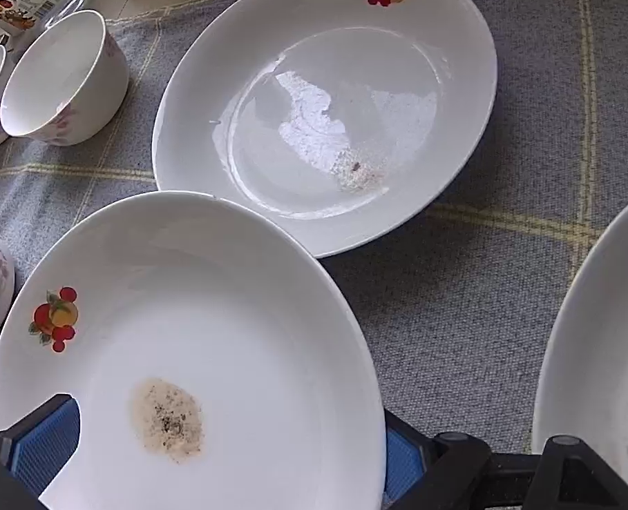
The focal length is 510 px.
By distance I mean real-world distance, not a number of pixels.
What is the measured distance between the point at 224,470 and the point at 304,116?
0.18 metres

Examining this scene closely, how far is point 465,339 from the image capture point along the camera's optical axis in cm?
20.0

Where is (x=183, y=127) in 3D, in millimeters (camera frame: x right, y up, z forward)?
(-71, 73, 276)

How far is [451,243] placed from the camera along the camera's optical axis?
216 mm

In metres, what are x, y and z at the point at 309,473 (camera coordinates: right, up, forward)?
(0.000, -0.062, 0.137)

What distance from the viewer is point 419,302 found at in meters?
0.21

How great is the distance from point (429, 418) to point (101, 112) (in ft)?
0.93

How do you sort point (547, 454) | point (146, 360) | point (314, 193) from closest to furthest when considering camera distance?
1. point (547, 454)
2. point (146, 360)
3. point (314, 193)

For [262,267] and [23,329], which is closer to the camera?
[262,267]

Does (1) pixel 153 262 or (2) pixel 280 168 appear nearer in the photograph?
(1) pixel 153 262

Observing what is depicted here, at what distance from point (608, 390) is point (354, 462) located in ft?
0.34

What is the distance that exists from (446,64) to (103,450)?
226 millimetres

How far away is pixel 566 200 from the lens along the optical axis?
0.657 ft

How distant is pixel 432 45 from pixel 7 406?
257 millimetres

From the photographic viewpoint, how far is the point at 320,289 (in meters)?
0.13

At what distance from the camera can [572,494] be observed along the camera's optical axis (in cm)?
8.3

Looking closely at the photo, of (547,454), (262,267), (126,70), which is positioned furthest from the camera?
(126,70)

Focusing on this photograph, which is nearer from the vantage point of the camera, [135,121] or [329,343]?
[329,343]

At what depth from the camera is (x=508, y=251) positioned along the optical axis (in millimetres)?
204

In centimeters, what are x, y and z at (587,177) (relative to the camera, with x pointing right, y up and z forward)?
(12.0, 3.4, 19.9)

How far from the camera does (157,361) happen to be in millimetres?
171

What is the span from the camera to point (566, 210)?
0.20 m

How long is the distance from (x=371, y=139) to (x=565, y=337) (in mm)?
133
